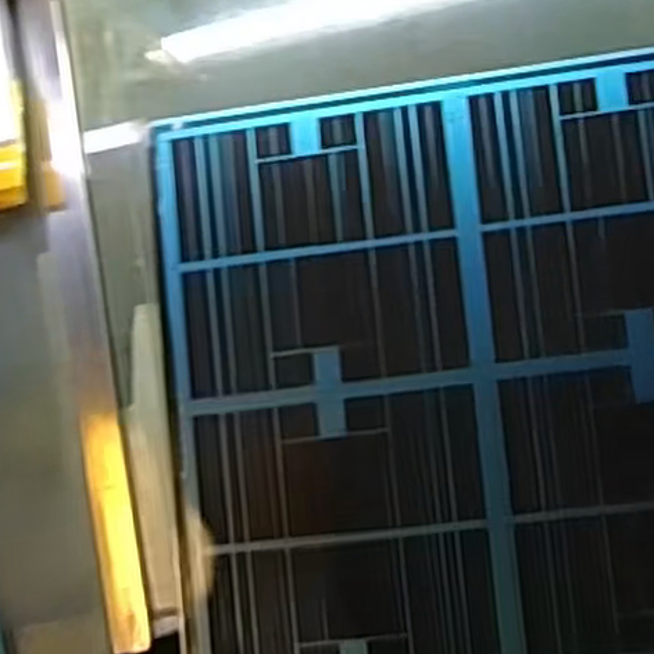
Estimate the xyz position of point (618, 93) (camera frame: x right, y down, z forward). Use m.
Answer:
(0.199, -0.161, 0.625)

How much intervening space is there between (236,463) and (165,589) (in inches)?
3.96

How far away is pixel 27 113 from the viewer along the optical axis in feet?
2.365

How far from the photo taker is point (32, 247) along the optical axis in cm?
72.6

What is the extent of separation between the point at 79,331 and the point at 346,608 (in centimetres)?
27.3

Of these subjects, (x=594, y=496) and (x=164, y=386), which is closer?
(x=594, y=496)

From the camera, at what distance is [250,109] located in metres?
0.705

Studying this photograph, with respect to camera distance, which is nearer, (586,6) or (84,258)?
(586,6)

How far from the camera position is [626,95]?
62.3 cm

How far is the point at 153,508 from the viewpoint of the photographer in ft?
2.251

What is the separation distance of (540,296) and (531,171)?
0.286 ft

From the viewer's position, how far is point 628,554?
1.949 ft

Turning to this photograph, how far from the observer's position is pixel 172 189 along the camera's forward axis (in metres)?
0.704

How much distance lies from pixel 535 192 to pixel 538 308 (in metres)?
0.081

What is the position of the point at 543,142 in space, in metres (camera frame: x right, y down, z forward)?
(0.149, -0.128, 0.638)

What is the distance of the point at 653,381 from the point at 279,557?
282 millimetres

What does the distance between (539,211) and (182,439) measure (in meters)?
0.294

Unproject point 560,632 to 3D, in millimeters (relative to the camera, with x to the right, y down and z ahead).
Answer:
(153, 203, 601)

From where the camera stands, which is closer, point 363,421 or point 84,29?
point 363,421

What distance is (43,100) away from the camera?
29.38 inches

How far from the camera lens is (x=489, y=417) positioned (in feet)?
2.056
